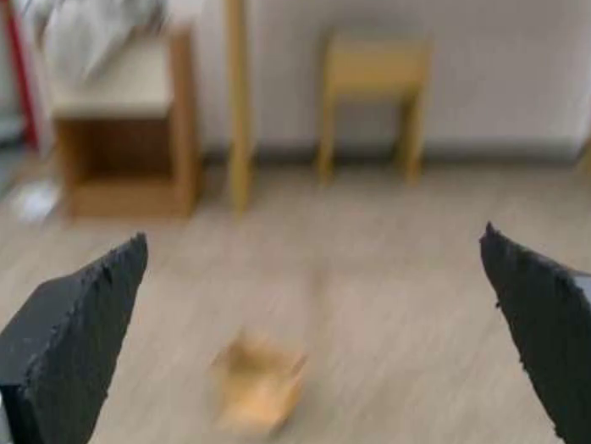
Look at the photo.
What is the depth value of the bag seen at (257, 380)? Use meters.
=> ~0.719 meters
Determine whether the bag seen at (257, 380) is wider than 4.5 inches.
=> yes
